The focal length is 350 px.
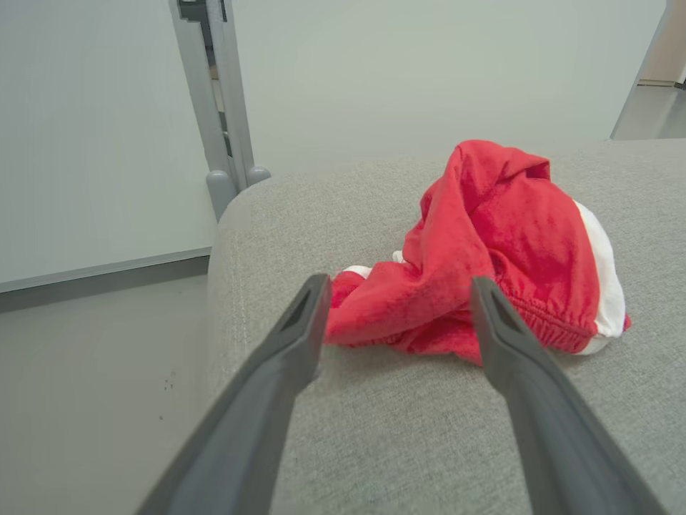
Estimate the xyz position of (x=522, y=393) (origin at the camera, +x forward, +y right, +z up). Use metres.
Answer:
(0.069, 0.037, -0.028)

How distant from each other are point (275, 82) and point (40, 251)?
0.498 meters

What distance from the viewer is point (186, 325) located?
67.7cm

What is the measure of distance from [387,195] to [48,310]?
727 millimetres

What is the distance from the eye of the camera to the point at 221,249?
347mm

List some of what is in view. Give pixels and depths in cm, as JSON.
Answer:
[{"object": "seat garment", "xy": [502, 229], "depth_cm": 18.7}]

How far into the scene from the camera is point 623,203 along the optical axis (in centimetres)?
31.5

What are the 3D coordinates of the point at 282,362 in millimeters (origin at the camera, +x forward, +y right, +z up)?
(81, -13, -24)

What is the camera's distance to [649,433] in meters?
0.150

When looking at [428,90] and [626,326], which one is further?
[428,90]

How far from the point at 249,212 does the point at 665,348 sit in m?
0.348

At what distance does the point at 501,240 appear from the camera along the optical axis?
18.6cm

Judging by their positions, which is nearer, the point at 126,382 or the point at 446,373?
the point at 446,373

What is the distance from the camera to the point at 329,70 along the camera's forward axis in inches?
23.89

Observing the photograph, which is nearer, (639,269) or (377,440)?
(377,440)

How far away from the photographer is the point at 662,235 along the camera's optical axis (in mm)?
272

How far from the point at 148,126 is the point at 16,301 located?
0.459m

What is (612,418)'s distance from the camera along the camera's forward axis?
15.6 cm
